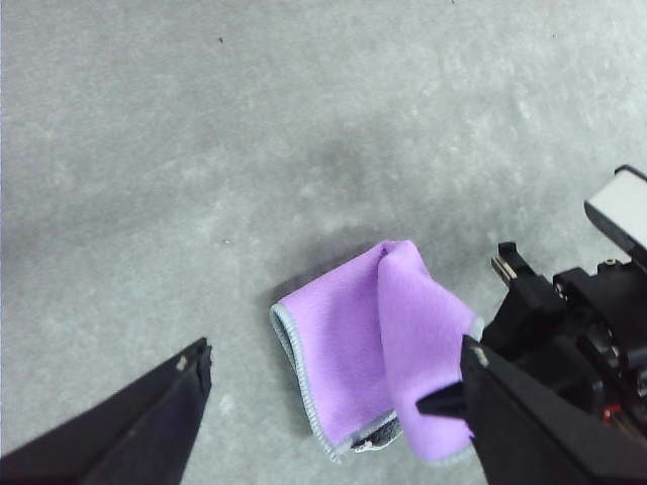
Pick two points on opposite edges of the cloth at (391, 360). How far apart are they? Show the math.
Physical span: about 12.6 cm
Endpoints: (353, 258), (429, 460)
Span in the image = sqrt((429 - 353)^2 + (460 - 258)^2) = 216 px
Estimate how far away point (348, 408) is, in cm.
29.2
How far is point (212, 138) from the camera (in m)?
0.292
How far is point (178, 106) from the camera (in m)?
0.285
